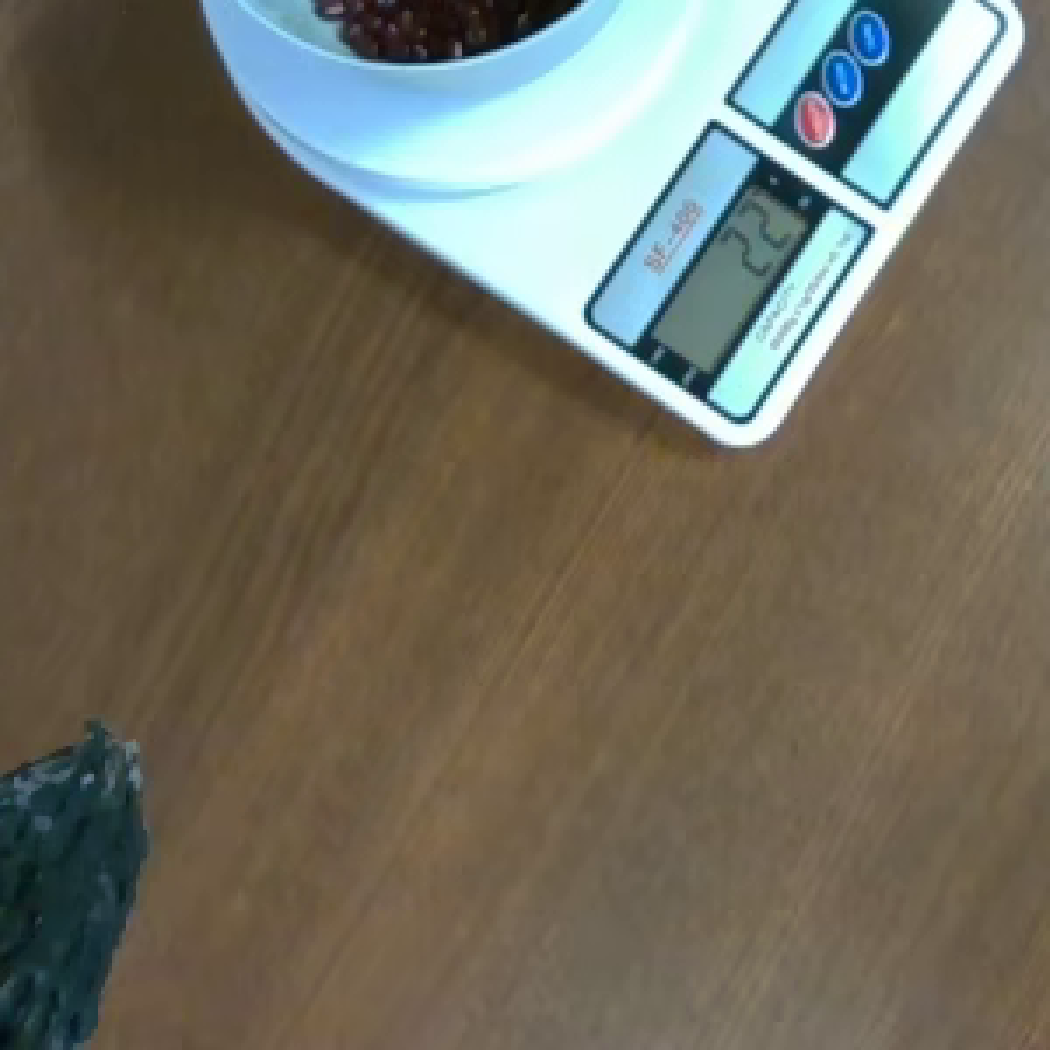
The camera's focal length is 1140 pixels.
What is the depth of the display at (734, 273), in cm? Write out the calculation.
Physical size: about 5.0 cm
Opposite edges: (682, 354), (780, 205)
Size in pixels = sqrt((780 - 682)^2 + (354 - 205)^2) = 178 px
Depth = focal length * physical size / size in pixels = 1140 * 5.0 / 178 = 32.0 cm
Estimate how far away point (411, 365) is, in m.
0.338
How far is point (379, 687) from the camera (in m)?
0.328
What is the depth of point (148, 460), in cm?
33.8
